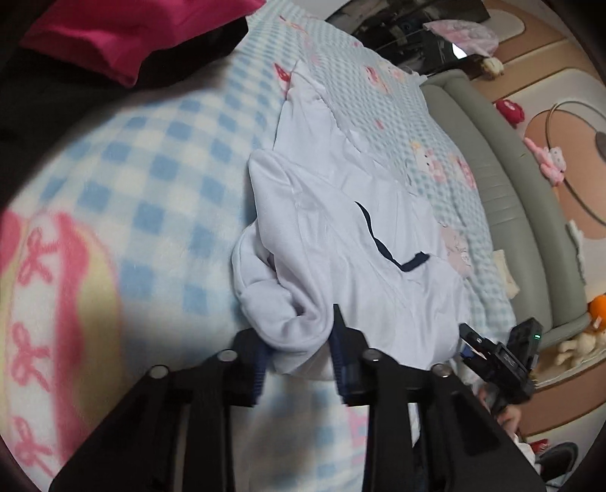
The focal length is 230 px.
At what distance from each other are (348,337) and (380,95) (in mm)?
724

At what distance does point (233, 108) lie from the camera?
0.144 m

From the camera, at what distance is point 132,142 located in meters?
0.089

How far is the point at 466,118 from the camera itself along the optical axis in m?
0.834

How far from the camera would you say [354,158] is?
26.4 centimetres

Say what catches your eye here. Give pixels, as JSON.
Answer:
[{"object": "dark navy trim strip", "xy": [384, 251]}]

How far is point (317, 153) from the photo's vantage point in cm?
20.2

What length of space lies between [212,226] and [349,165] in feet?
0.620

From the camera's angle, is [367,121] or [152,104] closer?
[152,104]

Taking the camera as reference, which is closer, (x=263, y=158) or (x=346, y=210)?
(x=263, y=158)

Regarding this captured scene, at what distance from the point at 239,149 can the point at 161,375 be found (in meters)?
0.133

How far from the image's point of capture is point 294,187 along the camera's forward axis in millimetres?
142

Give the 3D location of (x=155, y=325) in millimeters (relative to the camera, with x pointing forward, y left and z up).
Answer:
(75, 54, -28)

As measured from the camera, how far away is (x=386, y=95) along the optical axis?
588 millimetres

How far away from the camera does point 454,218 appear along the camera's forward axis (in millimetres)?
516

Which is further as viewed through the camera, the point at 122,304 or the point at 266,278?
the point at 266,278

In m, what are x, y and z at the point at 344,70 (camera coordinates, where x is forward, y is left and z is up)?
(0.455, -0.121, 0.461)

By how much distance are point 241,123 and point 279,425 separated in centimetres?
18.9
